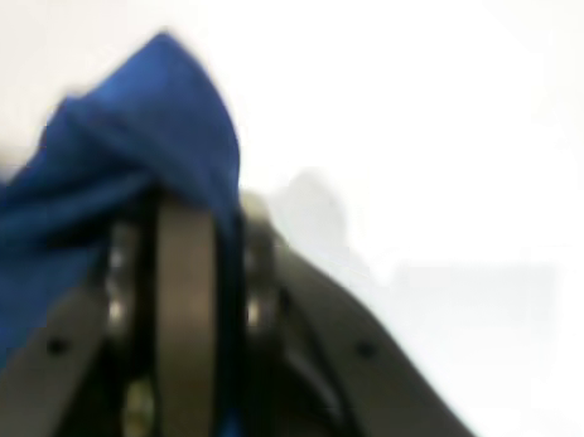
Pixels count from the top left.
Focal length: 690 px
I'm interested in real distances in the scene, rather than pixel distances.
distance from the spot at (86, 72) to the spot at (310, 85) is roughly 6.2 cm
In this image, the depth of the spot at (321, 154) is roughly 19.1 cm.
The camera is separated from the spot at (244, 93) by 19.0 cm.
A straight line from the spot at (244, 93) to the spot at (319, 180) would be 3.1 cm long.
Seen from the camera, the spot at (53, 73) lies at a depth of 19.2 cm.
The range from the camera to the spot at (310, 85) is 18.9 cm.
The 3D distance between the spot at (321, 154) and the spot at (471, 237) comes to 4.5 cm.
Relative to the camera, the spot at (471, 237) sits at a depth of 19.1 cm.
